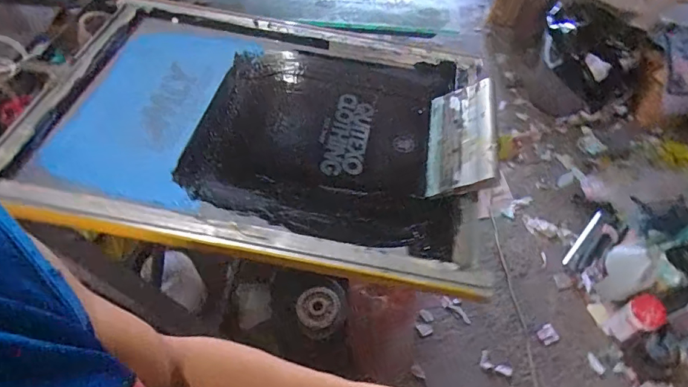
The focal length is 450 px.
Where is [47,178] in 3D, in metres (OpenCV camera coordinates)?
(-0.425, -0.023, 0.663)

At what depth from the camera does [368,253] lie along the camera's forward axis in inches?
24.94

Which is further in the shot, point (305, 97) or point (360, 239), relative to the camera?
point (305, 97)

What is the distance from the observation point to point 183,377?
1.339 ft

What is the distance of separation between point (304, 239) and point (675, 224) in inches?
60.28

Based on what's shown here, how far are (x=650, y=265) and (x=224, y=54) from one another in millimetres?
1380

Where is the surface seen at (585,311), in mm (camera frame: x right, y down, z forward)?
(797, 388, 1489)

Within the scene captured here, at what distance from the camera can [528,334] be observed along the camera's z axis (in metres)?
1.469

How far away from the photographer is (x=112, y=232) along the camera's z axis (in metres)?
0.628

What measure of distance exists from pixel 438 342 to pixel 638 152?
122.6cm

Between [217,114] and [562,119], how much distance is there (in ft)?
5.558

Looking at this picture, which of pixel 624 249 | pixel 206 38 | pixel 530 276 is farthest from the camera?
pixel 530 276

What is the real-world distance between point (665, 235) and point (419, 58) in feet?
3.988

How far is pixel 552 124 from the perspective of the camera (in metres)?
1.981

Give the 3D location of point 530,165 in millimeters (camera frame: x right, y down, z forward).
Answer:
(796, -120, 1894)

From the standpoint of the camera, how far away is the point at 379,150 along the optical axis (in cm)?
79.1

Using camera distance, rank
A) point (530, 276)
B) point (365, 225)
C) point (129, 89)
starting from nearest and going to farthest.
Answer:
point (365, 225) → point (129, 89) → point (530, 276)

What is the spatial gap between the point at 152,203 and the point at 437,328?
111.2 centimetres

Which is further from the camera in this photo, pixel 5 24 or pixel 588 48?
pixel 588 48

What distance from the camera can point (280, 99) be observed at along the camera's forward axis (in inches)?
33.13

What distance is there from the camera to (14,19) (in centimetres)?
115.5

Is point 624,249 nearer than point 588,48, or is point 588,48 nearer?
point 624,249

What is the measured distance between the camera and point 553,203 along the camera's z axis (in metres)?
1.773
